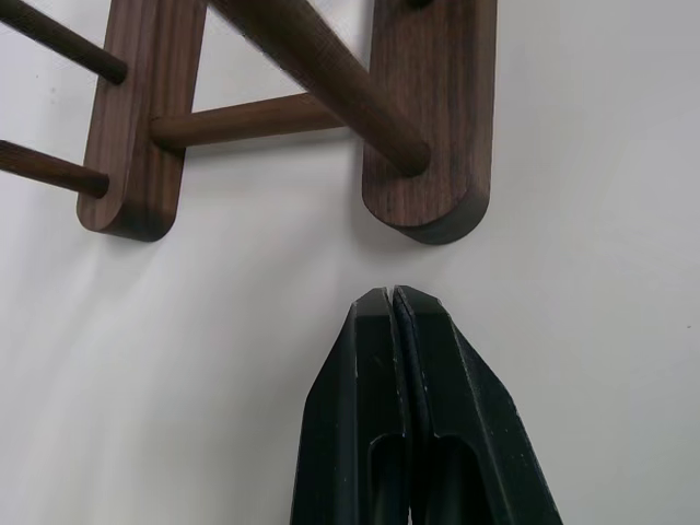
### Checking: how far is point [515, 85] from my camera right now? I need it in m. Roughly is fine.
about 0.11 m

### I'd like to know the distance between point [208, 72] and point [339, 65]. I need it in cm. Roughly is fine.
about 13 cm

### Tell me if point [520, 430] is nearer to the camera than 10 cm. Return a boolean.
true

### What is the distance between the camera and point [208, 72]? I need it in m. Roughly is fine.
about 0.17 m

